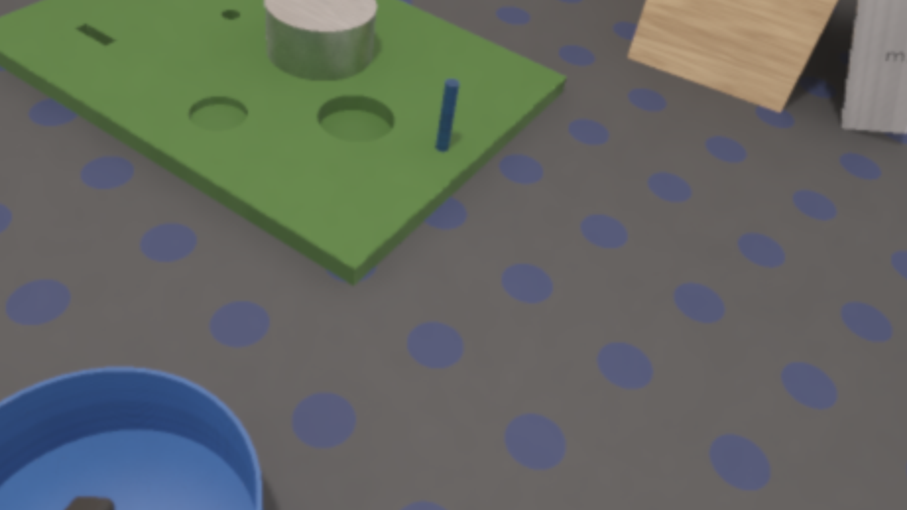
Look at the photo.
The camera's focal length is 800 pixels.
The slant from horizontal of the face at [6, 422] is 90°.
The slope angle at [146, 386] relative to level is 90°.
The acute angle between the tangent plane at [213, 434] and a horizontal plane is 90°.
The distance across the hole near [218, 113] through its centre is 2 centimetres.
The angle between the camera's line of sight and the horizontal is 46°.
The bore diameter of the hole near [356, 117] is 3 centimetres.
